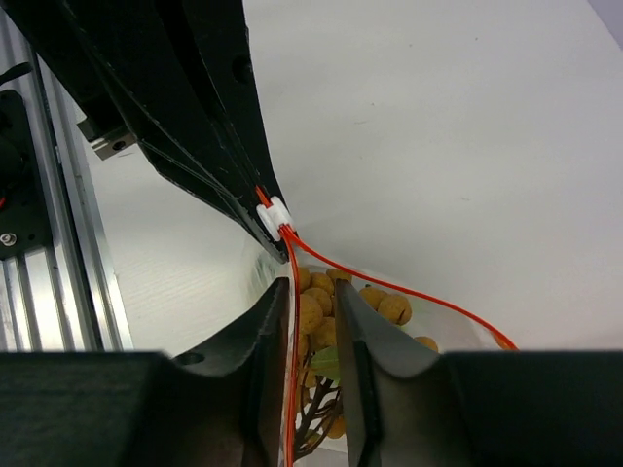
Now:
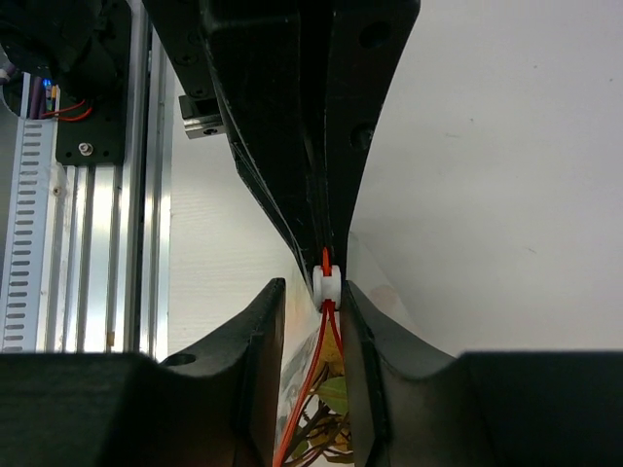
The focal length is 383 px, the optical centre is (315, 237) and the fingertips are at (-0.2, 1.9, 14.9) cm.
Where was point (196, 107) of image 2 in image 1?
[96, 126]
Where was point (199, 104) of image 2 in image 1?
[98, 121]
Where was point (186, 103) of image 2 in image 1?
[87, 126]
